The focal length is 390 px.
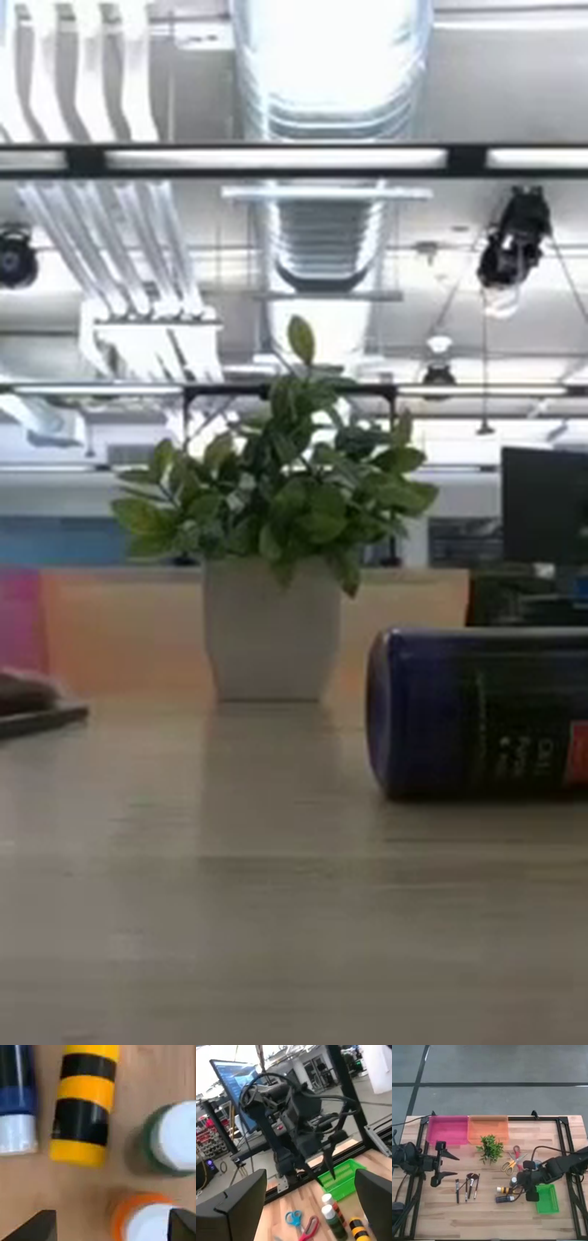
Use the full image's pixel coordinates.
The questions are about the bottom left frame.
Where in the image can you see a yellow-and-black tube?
(86, 1080)

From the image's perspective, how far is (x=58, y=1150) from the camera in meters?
0.222

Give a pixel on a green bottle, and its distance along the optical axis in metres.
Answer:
[182, 1137], 0.152 metres

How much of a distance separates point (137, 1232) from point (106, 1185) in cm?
10.1

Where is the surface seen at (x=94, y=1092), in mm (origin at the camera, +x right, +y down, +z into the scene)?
(-2, -28, 222)

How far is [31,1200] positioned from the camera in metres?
0.246

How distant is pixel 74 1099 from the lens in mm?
221

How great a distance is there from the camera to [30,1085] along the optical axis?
8.98 inches

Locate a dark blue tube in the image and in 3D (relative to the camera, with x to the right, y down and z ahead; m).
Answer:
[6, 1065], at (-0.052, -0.044, 0.222)

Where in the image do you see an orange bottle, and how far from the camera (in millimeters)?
[148, 1233], 149 millimeters

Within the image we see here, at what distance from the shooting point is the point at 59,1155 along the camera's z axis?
0.727 ft

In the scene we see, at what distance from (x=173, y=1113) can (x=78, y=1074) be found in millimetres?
85

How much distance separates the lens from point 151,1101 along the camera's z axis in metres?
0.255

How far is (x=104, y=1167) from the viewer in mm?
250

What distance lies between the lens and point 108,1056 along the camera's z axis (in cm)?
22.7

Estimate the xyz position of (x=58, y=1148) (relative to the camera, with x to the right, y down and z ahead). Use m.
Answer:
(-0.023, 0.003, 0.222)
